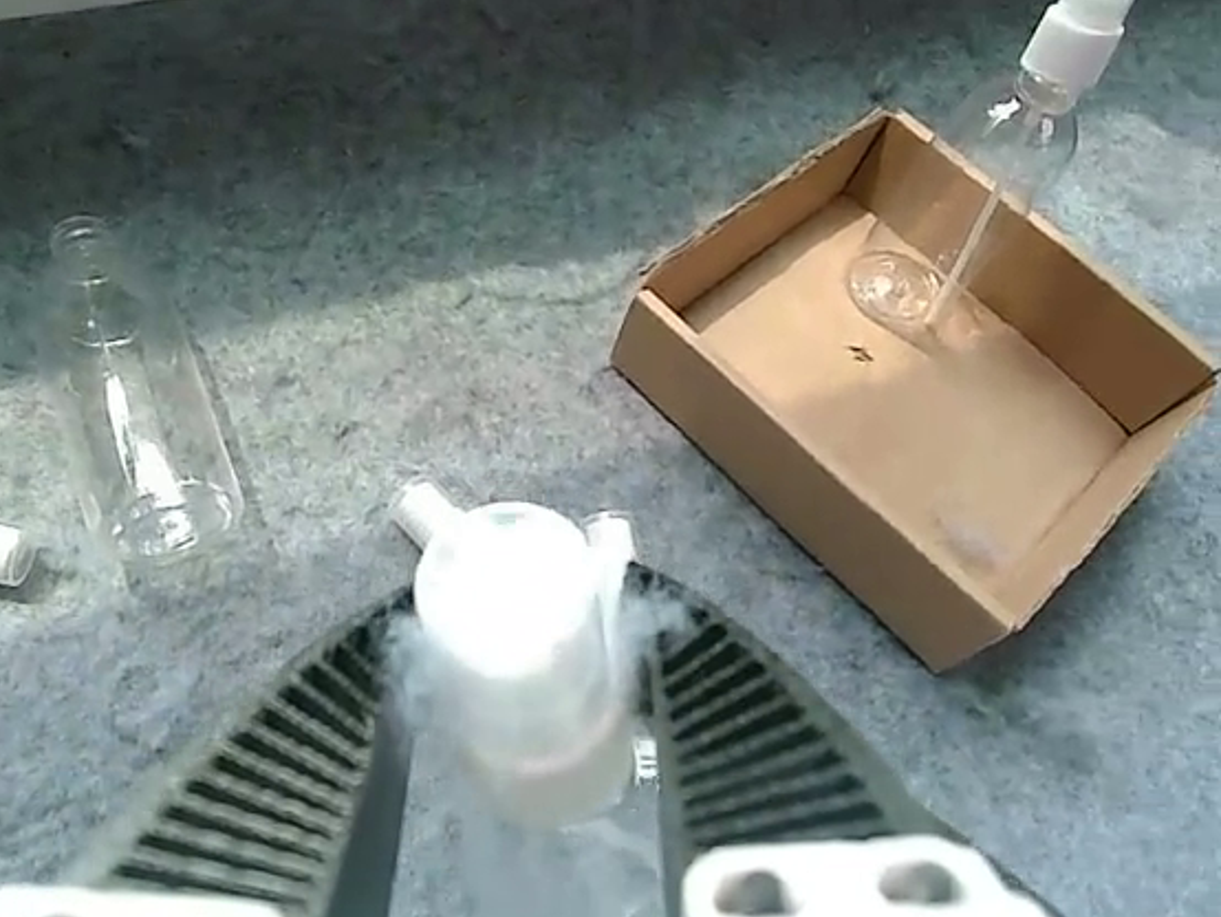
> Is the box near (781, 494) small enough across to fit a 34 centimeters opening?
Yes
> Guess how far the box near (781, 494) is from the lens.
~12.8 inches
